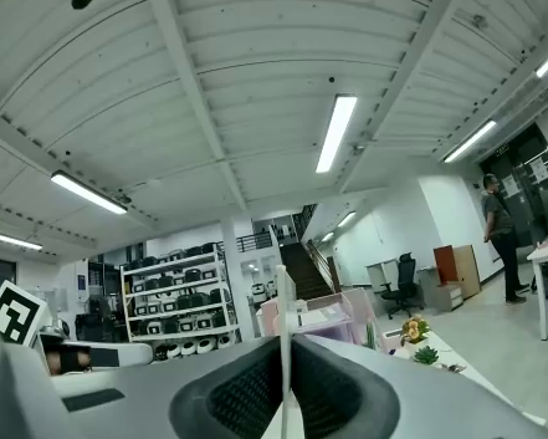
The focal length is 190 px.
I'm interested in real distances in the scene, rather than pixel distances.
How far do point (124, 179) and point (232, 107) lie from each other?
183.9 cm

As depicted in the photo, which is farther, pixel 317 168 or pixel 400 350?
pixel 317 168

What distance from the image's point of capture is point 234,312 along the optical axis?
3.24 metres

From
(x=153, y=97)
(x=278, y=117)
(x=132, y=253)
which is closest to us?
(x=153, y=97)

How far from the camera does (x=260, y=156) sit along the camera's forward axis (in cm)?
254.7

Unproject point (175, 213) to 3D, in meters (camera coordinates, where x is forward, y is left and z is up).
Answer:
(3.650, 1.992, 0.154)

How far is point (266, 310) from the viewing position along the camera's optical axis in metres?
0.63

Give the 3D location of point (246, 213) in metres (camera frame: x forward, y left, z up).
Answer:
(3.807, 0.554, 0.129)

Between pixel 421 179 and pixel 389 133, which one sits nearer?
pixel 389 133

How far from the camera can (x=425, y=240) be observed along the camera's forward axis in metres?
2.86

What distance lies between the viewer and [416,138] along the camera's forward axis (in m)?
2.63

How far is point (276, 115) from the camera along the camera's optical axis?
79.66 inches

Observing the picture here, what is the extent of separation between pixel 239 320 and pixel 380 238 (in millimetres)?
3779

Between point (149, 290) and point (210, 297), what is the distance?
50.52 inches

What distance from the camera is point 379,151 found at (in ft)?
9.51

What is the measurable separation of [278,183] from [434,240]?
303.8 cm

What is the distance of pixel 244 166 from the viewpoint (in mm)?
2795

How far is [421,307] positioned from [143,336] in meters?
5.11

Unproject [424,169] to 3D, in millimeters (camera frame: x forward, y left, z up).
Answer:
(2997, -2892, 1054)

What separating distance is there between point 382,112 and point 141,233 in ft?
16.06

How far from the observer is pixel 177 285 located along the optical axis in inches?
123.85

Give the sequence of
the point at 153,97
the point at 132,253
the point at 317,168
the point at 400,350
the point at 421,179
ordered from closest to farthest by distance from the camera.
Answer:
1. the point at 400,350
2. the point at 153,97
3. the point at 317,168
4. the point at 421,179
5. the point at 132,253

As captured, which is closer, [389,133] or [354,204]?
[389,133]
